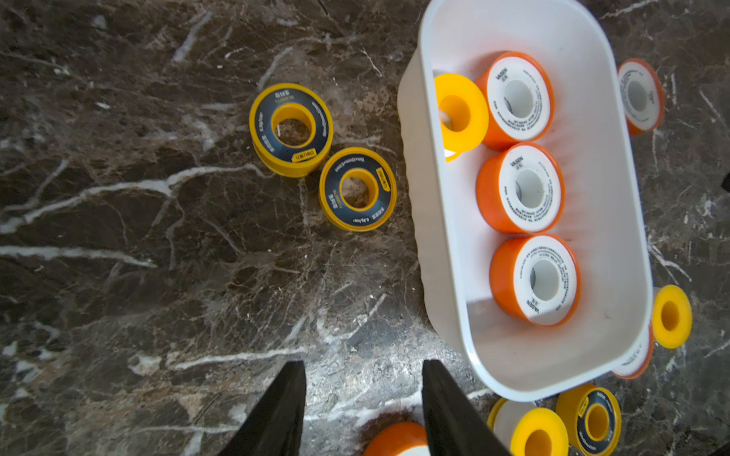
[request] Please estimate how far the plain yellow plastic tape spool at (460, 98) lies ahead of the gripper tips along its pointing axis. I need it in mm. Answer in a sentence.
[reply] Ignoring sideways offset, the plain yellow plastic tape spool at (460, 98) is ahead of the fingertips along the tool axis by 155mm.
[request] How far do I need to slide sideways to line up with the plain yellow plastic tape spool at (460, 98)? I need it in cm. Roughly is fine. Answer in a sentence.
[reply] I need to move sideways to line up with the plain yellow plastic tape spool at (460, 98), and the move is 8cm right.
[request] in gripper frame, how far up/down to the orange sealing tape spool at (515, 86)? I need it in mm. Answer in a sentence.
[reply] The TCP, moving up or down in the tool frame to center on the orange sealing tape spool at (515, 86), needs to go 90mm up.
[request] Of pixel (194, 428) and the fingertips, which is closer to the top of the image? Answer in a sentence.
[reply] The fingertips are closer to the top edge than pixel (194, 428).
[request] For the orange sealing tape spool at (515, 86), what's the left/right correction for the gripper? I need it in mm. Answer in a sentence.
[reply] Centering the tool tip on the orange sealing tape spool at (515, 86) calls for a sideways translation of 131mm right.
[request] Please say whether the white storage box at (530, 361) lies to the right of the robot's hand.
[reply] yes
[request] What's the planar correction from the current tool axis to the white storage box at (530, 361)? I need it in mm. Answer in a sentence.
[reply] Aligning the claw with the white storage box at (530, 361) in the tool frame takes 119mm right and 72mm down.
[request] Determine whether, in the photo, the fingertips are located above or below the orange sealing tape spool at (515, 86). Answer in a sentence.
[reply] In the photo, the fingertips are below the orange sealing tape spool at (515, 86).
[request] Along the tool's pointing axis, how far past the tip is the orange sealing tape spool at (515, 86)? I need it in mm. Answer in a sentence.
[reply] The forward distance from the fingertips along the approach axis to the orange sealing tape spool at (515, 86) is 182mm.
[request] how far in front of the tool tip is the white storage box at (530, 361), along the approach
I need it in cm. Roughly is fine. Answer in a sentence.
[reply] Depth-wise, along the approach, the white storage box at (530, 361) lies in front of the fingers by 6cm.
